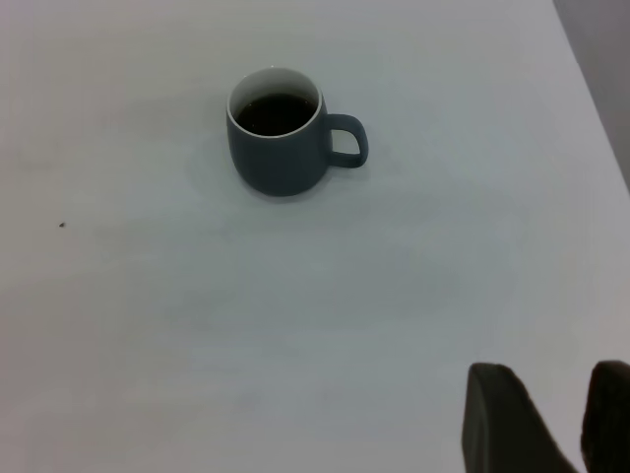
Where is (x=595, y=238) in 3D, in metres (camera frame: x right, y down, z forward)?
(0.257, -0.002, 0.544)

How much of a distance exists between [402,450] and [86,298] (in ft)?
0.946

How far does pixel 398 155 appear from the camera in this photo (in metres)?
0.589

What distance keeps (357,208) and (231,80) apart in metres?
0.204

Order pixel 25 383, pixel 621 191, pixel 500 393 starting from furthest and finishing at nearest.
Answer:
pixel 621 191, pixel 25 383, pixel 500 393

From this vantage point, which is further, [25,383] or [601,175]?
[601,175]

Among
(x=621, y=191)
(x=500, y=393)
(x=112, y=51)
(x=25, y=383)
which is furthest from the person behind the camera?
(x=112, y=51)

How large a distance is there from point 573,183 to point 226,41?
390 mm

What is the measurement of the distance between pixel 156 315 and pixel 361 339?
17.4cm

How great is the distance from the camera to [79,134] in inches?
23.59

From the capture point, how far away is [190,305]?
510 millimetres

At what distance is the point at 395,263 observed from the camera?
1.742 feet

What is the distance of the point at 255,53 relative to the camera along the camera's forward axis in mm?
655

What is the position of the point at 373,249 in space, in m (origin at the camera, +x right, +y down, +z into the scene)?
(0.057, 0.007, 0.537)

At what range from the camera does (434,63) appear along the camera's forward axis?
65.0 centimetres

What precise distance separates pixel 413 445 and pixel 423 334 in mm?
90

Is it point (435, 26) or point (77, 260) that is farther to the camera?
point (435, 26)

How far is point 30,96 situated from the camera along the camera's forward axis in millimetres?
623

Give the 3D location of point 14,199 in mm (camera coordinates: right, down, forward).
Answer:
(-274, -39, 562)

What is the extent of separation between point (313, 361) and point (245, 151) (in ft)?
0.615

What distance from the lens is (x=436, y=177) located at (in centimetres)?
57.6

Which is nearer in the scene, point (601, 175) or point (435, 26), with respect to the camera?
point (601, 175)

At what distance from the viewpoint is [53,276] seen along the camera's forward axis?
52.3cm
